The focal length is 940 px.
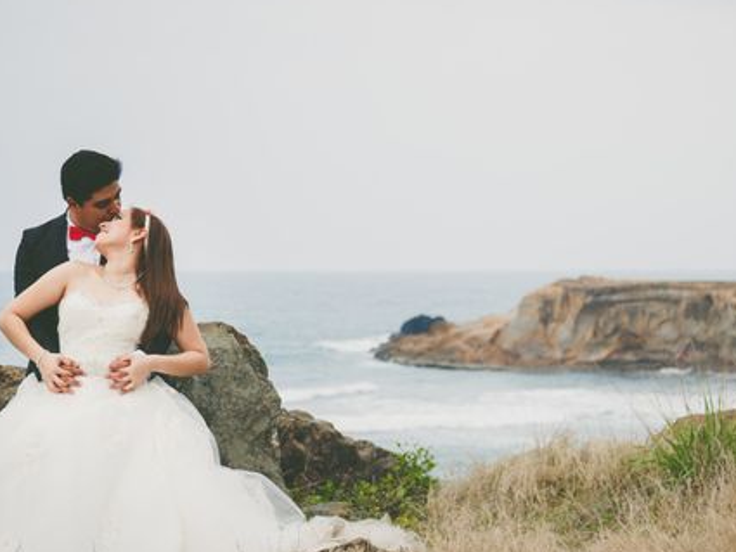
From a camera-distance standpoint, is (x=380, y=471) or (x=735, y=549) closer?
(x=735, y=549)

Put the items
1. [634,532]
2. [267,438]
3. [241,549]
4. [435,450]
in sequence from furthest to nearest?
[435,450] > [267,438] > [634,532] > [241,549]

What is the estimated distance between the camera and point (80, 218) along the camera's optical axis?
17.8ft

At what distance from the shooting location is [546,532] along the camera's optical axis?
6223 millimetres

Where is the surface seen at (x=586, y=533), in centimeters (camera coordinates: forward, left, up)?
(696, -157, -186)

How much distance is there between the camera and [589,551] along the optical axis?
550cm

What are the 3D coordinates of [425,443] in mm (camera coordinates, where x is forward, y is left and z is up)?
(24489, -1455, -4292)

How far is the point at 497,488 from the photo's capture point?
8.33 m

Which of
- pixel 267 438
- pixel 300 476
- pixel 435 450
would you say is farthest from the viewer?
pixel 435 450

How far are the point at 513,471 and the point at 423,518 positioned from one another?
122 cm

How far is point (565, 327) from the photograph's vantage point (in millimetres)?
46070

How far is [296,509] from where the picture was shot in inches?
219

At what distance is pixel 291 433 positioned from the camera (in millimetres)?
8248

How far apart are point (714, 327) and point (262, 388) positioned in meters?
40.0

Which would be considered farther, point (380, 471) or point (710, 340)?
point (710, 340)

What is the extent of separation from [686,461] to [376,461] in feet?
8.49

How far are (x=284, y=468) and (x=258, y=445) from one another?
1.34 metres

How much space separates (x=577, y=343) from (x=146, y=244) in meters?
42.3

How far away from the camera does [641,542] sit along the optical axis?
18.0 ft

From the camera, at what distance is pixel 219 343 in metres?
6.97

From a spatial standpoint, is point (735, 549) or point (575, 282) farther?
point (575, 282)

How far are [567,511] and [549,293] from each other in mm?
39288

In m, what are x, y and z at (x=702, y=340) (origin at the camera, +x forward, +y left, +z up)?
(42.59, -14.85, -2.83)
